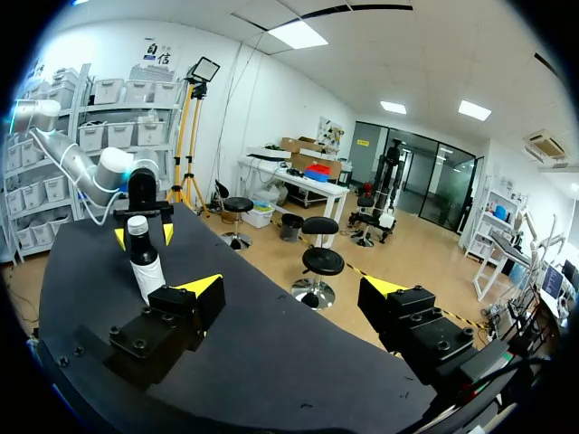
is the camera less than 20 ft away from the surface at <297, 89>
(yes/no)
Yes

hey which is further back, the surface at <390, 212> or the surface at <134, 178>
surface at <390, 212>

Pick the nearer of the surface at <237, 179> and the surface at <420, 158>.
surface at <237, 179>

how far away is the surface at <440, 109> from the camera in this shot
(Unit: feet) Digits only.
8.0

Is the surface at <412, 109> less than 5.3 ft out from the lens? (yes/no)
No

